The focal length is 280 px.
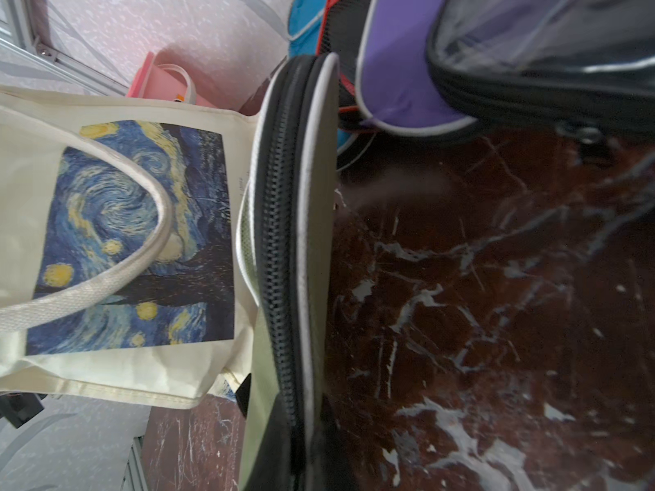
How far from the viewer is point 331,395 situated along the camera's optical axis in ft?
0.708

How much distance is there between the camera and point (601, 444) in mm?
118

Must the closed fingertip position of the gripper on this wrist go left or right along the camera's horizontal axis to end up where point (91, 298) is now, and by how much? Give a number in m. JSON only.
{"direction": "left", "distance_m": 0.147}

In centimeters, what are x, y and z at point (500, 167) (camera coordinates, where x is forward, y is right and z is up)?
(17.0, 9.8, 4.2)

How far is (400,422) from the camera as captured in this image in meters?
0.174

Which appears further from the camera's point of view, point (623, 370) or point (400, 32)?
point (400, 32)

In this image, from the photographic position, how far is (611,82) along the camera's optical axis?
95mm

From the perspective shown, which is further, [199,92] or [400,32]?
[199,92]

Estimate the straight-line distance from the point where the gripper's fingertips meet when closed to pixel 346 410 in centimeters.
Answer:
12.7

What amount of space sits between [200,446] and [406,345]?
0.334 m

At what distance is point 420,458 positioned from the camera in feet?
0.527

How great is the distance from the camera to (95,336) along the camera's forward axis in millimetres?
178

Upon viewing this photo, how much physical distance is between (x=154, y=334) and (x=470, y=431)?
0.216 metres

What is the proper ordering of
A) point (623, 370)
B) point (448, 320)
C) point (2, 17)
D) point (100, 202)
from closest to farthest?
point (623, 370) < point (448, 320) < point (100, 202) < point (2, 17)

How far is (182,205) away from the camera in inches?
10.01

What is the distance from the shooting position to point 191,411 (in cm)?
39.7

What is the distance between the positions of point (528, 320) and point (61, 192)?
0.318 m

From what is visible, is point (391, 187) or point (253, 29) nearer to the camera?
point (391, 187)

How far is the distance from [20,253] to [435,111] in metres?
0.274

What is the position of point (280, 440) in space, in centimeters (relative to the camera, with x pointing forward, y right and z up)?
(6.9, -1.2, -4.6)

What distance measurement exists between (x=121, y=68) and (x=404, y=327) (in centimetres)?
74.8

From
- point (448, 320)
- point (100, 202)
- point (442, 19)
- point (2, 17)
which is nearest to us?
point (442, 19)

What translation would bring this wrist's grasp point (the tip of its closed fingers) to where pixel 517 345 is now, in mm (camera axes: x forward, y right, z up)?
(50, 101, 6)

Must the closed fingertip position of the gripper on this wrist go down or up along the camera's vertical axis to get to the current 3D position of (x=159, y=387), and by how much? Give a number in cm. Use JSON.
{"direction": "down", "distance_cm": 6.0}

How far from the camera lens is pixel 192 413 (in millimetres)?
393

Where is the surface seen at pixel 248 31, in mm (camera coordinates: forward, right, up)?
(466, -138, 345)

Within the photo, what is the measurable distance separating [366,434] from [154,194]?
0.775ft
